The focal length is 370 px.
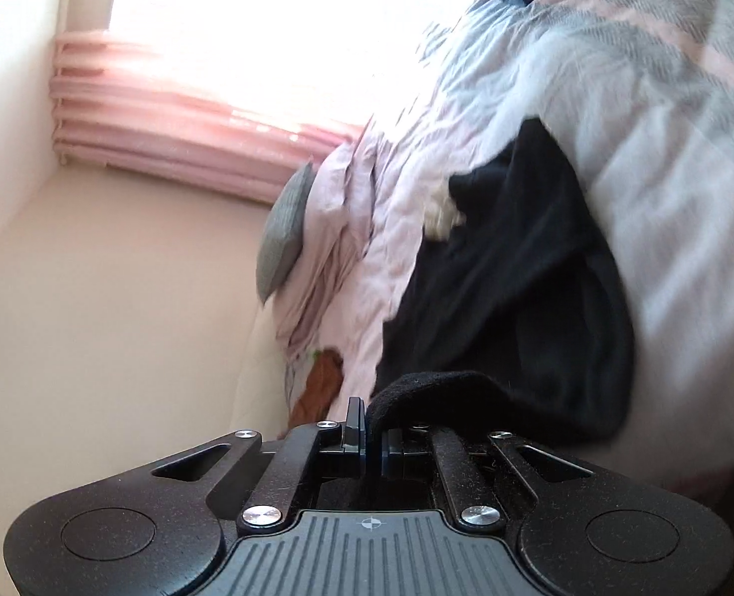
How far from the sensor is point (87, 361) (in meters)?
1.368

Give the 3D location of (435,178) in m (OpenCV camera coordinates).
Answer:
(0.130, -0.231, 0.683)

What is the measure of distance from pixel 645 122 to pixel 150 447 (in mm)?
1742

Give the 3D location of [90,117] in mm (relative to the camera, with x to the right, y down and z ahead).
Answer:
(-1723, -1157, 1648)

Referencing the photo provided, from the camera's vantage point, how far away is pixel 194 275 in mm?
1861

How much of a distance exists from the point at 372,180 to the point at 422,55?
45.5 cm

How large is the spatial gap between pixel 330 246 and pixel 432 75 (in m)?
0.582

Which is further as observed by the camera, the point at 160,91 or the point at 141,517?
the point at 160,91

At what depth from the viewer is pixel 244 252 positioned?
2083 mm

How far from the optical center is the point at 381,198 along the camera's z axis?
1.035 meters

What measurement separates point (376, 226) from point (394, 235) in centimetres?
23.1

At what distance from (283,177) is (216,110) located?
589 mm

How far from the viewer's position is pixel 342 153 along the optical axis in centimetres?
124.1

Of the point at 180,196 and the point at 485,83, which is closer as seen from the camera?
the point at 485,83

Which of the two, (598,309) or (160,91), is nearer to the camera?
(598,309)

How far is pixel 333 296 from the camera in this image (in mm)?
1257

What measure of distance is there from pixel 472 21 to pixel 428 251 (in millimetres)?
592

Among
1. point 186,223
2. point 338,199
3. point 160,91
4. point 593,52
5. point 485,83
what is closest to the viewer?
point 593,52

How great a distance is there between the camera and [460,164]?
58.5 cm

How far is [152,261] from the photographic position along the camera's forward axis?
1.800 metres

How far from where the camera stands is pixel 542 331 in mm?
282

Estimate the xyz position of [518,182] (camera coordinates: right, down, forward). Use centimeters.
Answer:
(15.3, -11.9, 34.4)

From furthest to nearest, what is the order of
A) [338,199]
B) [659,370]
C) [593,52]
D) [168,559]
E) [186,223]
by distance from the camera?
[186,223] → [338,199] → [593,52] → [659,370] → [168,559]
